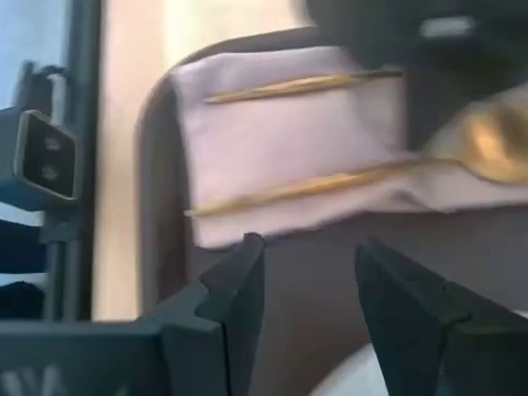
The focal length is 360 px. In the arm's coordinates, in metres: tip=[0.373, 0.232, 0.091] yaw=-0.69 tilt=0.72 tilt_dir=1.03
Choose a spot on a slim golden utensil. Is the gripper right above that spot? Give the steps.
Slim golden utensil: at (321, 83)
Going straight down, the gripper lands at: (320, 288)
Error right in the picture ≈ 0.006 m
Error up in the picture ≈ 0.122 m
Picture right, in the arm's axes = (cos(yaw), sin(yaw)) = (cos(-0.69), sin(-0.69)) = (0.771, -0.637)
Picture up, in the arm's axes = (-sin(yaw), cos(yaw)) = (0.637, 0.771)
Move = error right * picture right + error up * picture up = 0.006 * (0.771, -0.637) + 0.122 * (0.637, 0.771) = (0.082, 0.090) m
New position = tip + move = (0.373, 0.232) + (0.082, 0.090) = (0.455, 0.322) m
Distance to move = sqrt(0.082^2 + 0.090^2) = 0.122 m
Lined up (within 0.02 m)? 0.122 >= 0.02, so no
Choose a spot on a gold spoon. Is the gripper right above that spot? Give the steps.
Gold spoon: at (510, 152)
Going straight down, the gripper lands at: (320, 288)
Error right in the picture ≈ 0.107 m
Error up in the picture ≈ 0.070 m
Picture right, in the arm's axes = (cos(yaw), sin(yaw)) = (cos(-0.69), sin(-0.69)) = (0.771, -0.637)
Picture up, in the arm's axes = (-sin(yaw), cos(yaw)) = (0.637, 0.771)
Move = error right * picture right + error up * picture up = 0.107 * (0.771, -0.637) + 0.070 * (0.637, 0.771) = (0.127, -0.014) m
New position = tip + move = (0.373, 0.232) + (0.127, -0.014) = (0.500, 0.218) m
Distance to move = sqrt(0.127^2 + (-0.014)^2) = 0.128 m
Lined up (within 0.02 m)? 0.128 >= 0.02, so no
